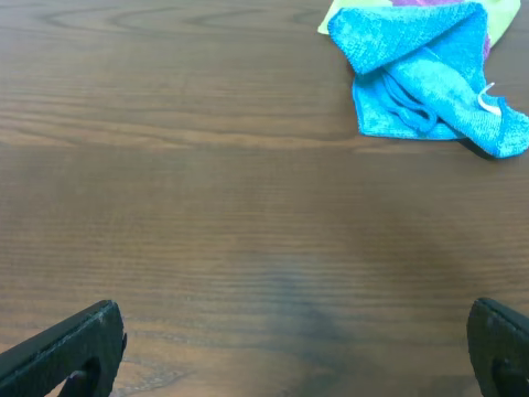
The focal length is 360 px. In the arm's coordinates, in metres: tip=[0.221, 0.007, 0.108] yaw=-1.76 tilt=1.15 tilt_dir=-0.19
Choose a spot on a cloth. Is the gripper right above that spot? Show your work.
Cloth: at (409, 45)
Spot straight below the gripper: below the image
Offset right in the image ≈ 0.106 m
Offset up in the image ≈ 0.280 m
Image right, in the arm's axes = (cos(yaw), sin(yaw)) = (cos(-1.76), sin(-1.76)) = (-0.188, -0.982)
Image up, in the arm's axes = (-sin(yaw), cos(yaw)) = (0.982, -0.188)
Move = offset right × image right + offset up × image up = 0.106 × (-0.188, -0.982) + 0.280 × (0.982, -0.188) = (0.255, -0.157) m
Goal = tip + move = (0.221, 0.007) + (0.255, -0.157) = (0.476, -0.150) m
Length of the move = √(0.255² + (-0.157)²) = 0.299 m
Lined up (within 0.02 m)? 0.299 ≥ 0.02, so no
